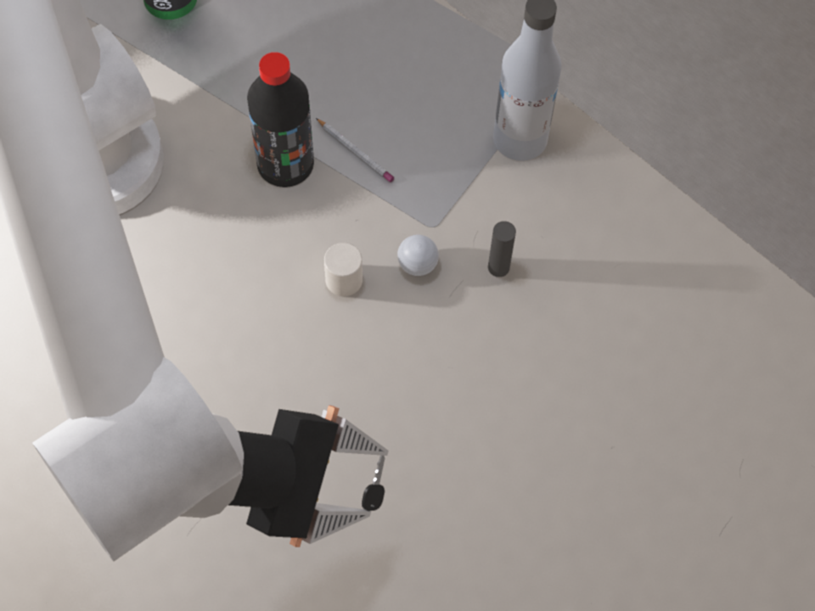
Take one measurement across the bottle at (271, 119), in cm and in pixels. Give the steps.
Actual span ≈ 6.0 cm
Opposite edges: (251, 122), (310, 116)
Span in the image = √((310 − 251)² + (122 − 116)²) = 59 px
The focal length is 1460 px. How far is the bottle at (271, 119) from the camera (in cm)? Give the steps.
Distance from the camera = focal length × actual span ÷ span in the image = 1460 × 6.0 ÷ 59 = 148.5 cm
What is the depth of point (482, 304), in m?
1.51
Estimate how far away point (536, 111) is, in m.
1.50
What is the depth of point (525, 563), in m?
1.39
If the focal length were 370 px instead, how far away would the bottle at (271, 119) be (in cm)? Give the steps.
Distance from the camera = focal length × actual span ÷ span in the image = 370 × 6.0 ÷ 59 = 37.6 cm
